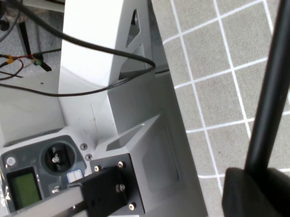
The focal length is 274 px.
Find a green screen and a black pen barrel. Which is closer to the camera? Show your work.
Green screen: pixel (24, 187), depth ≈ 42.0 cm
Black pen barrel: pixel (271, 99), depth ≈ 8.9 cm
Comparison: 8.9 < 42.0
Answer: black pen barrel
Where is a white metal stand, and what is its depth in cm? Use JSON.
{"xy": [122, 104], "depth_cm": 47.2}
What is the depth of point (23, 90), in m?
0.504
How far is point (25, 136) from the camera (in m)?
0.446
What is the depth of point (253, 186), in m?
0.096
